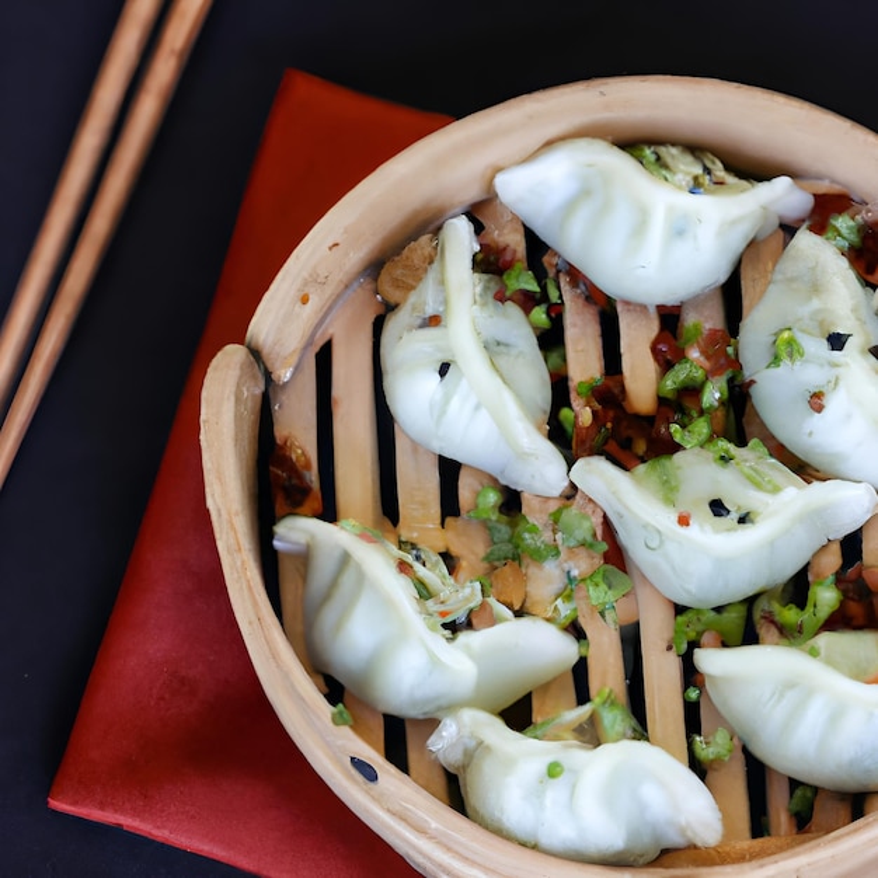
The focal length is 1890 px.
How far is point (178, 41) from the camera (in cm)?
59.3
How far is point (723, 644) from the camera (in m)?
0.512
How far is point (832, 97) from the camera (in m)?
0.595
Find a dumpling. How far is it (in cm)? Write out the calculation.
Location: (640, 219)
Edges: (497, 191), (802, 216)
Apparent size = √((802 − 497)² + (216 − 191)²) = 306 px
Real size ≈ 8.3 cm
Distance from the camera = focal length × real size / apparent size = 1890 × 8.3 / 306 = 51.3 cm
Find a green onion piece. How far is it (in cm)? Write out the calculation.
Location: (800, 616)
Edges: (759, 617), (842, 596)
Apparent size = √((842 − 759)² + (617 − 596)²) = 86 px
Real size ≈ 2.3 cm
Distance from the camera = focal length × real size / apparent size = 1890 × 2.3 / 86 = 50.5 cm
